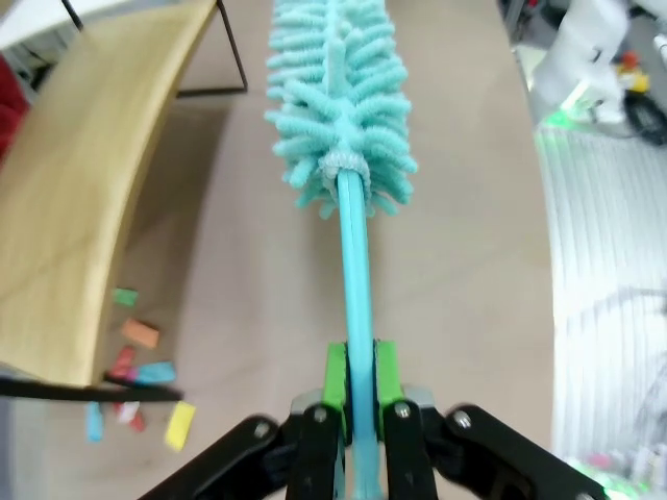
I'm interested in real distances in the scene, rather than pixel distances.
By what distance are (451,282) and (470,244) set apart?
50 millimetres

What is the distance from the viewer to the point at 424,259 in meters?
0.396

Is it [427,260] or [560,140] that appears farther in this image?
[560,140]

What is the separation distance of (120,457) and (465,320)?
0.408 metres

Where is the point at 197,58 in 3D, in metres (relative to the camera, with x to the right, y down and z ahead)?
(-0.225, -0.314, 0.514)

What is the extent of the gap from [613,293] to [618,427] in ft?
0.735

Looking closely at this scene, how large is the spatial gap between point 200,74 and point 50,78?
239 millimetres

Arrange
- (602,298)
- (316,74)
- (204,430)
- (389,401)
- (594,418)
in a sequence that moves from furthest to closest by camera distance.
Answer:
(602,298), (594,418), (204,430), (316,74), (389,401)

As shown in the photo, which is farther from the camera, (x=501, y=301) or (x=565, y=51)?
(x=565, y=51)

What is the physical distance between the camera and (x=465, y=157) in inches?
17.20

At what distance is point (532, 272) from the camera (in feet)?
1.270

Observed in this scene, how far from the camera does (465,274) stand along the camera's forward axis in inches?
15.31

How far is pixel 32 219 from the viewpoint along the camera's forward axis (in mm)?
246

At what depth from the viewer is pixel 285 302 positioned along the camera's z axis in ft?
1.262

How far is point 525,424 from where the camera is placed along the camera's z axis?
1.095 feet

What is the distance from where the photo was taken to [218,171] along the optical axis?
17.31 inches

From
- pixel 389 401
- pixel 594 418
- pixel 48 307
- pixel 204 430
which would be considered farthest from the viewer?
pixel 594 418

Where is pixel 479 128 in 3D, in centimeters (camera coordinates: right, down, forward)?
(18.3, -16.7, 45.1)

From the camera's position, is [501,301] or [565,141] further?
[565,141]

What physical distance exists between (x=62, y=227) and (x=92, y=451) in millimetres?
272

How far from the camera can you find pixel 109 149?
263 millimetres

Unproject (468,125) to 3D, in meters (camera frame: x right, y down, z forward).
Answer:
(0.167, -0.171, 0.453)

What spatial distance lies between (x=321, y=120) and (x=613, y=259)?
2.011 feet
